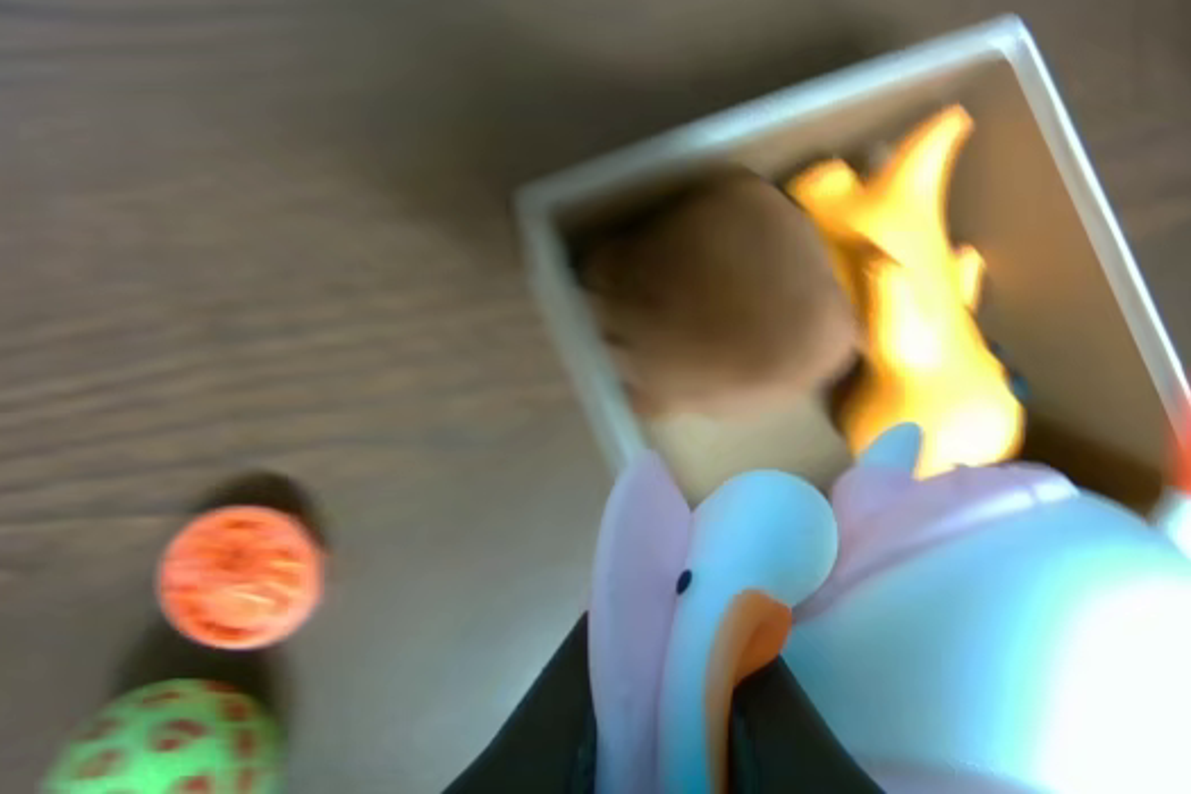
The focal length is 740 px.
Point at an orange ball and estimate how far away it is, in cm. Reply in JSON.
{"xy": [239, 577], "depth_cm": 26.9}
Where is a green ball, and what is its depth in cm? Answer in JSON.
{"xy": [164, 738], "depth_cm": 23.3}
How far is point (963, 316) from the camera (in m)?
0.288
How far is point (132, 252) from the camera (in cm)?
29.9
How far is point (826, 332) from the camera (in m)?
0.266
